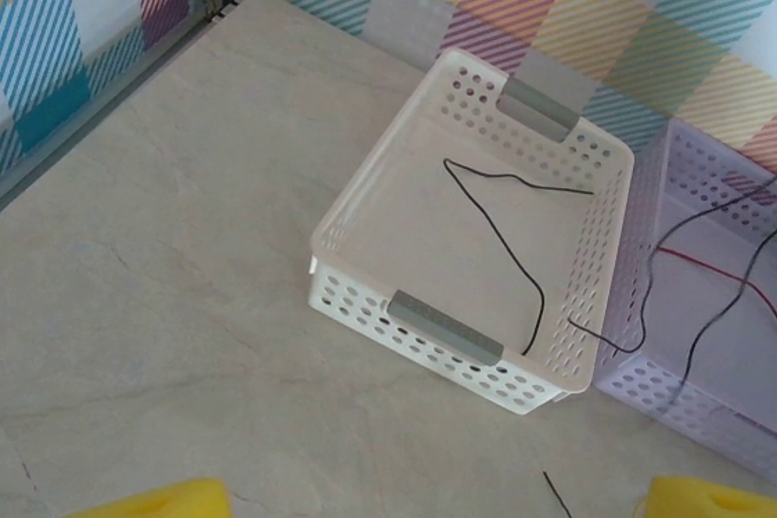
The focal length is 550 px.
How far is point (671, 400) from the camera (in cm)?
43.5
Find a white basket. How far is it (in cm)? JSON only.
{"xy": [402, 230], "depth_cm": 48.1}
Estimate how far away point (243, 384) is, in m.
0.37
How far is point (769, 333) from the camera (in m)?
0.59
